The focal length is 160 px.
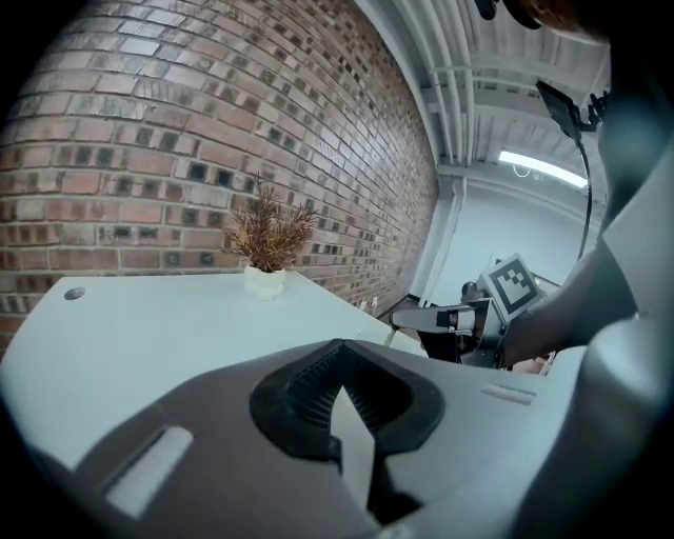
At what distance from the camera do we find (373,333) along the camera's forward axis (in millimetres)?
389

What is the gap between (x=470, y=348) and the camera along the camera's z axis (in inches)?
6.53

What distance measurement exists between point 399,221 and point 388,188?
1.487 ft

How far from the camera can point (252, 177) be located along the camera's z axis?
41.5cm

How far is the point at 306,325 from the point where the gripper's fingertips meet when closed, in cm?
26.2

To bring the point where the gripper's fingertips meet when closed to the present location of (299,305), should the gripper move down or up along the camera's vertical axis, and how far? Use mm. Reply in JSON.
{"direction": "down", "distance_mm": 54}

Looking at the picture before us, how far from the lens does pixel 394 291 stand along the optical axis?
2085 mm

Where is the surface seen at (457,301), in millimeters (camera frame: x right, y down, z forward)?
(2105, 625, 2412)

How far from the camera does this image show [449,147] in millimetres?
1582

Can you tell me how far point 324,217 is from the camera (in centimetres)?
70.8

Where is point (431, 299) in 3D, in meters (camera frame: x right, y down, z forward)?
(1.690, 0.606, 2.649)

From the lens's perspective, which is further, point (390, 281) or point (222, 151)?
point (390, 281)

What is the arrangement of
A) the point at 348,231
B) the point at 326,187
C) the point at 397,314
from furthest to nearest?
the point at 348,231, the point at 326,187, the point at 397,314

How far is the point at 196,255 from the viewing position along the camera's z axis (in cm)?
36.5

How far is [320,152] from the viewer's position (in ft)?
1.834

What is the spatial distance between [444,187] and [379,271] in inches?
101.86

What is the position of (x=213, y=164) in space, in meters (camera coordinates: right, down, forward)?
(-0.339, -0.275, 0.317)

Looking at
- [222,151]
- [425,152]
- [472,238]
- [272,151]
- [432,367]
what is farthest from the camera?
[472,238]

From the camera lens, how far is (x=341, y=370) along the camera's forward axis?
3.94 inches

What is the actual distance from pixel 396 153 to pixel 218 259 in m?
1.289

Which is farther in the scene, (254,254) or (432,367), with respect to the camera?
(254,254)

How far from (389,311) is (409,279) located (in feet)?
2.525

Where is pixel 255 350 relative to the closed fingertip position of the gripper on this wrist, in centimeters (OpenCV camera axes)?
(-15.2, 9.1, 12.7)

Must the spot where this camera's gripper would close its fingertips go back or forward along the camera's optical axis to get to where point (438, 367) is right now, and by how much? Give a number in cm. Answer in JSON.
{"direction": "back", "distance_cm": 4.4}

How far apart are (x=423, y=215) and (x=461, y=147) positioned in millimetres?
1105

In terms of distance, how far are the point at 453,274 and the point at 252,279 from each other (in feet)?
10.036

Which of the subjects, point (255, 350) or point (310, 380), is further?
point (255, 350)
